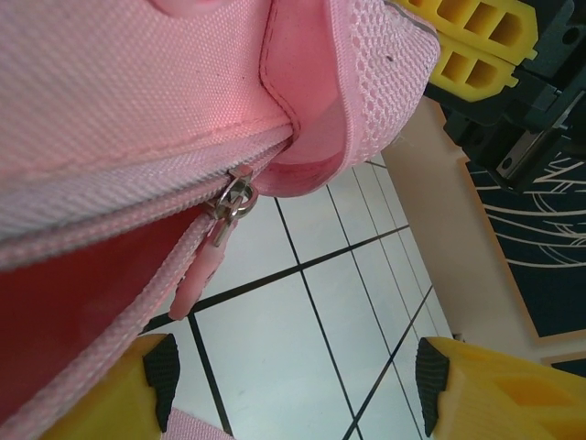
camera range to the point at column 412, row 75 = 11.2 cm
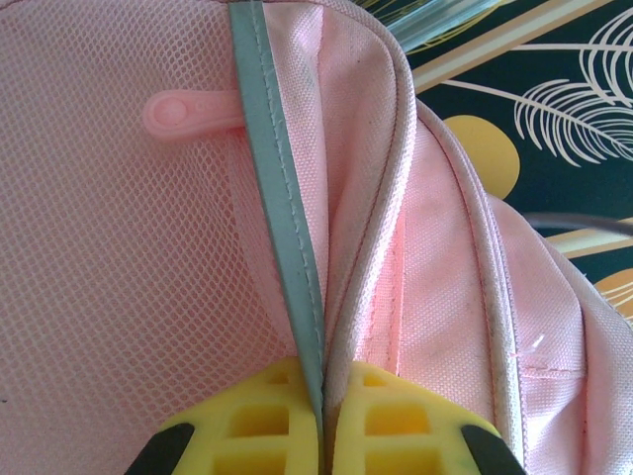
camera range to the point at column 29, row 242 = 11.4 cm
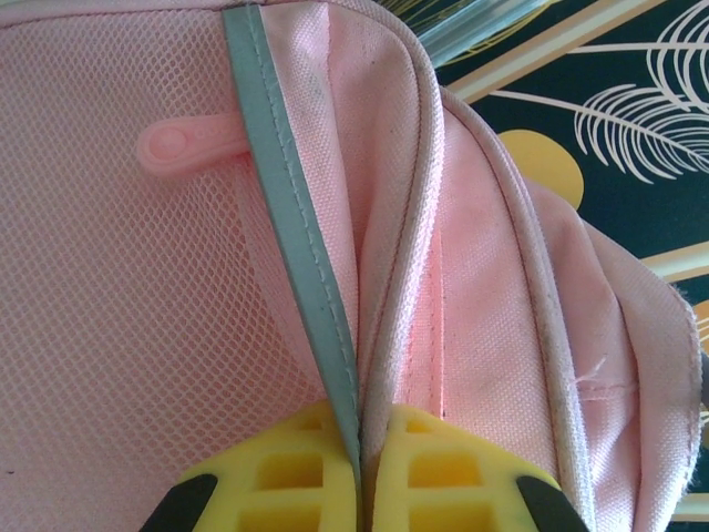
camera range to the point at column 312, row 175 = 10.0 cm
